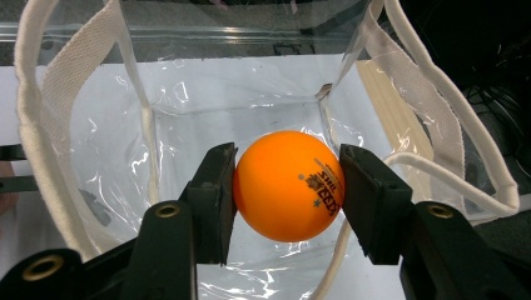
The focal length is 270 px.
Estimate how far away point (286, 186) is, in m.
0.083
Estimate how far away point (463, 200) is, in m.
0.173
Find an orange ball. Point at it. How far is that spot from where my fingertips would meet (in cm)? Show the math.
Where the fingertips would meet: at (286, 165), depth: about 11.2 cm
Orange ball: at (288, 185), depth: about 8.3 cm
Ahead = object depth - fingertip depth = 8.3 - 11.2 = -2.9 cm
Right of the fingertips: about -0.2 cm
Down from the fingertips: about 0.4 cm
Distance = sqrt(ahead^2 + right^2 + down^2) = sqrt((-2.9)^2 + (-0.2)^2 + 0.4^2) = 2.9 cm
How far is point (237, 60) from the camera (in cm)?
39.1
